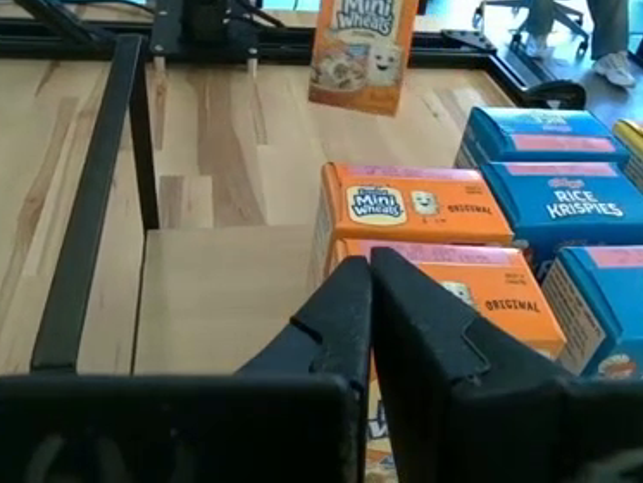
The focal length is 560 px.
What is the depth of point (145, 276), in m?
0.341
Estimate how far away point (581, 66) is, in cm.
314.3
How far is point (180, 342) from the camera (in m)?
0.306
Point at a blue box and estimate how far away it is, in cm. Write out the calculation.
Location: (512, 135)
Edges: (462, 138), (616, 138)
Size in the image = 616 − 462 = 154 px
Real size ≈ 7.6 cm
Distance from the camera = focal length × real size / size in the image = 560 × 7.6 / 154 = 27.6 cm
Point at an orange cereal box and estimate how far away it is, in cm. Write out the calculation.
Location: (368, 6)
Edges: (317, 19), (411, 34)
Size in the image = √((411 − 317)² + (34 − 19)²) = 95 px
Real size ≈ 7.5 cm
Distance from the camera = focal length × real size / size in the image = 560 × 7.5 / 95 = 44.2 cm
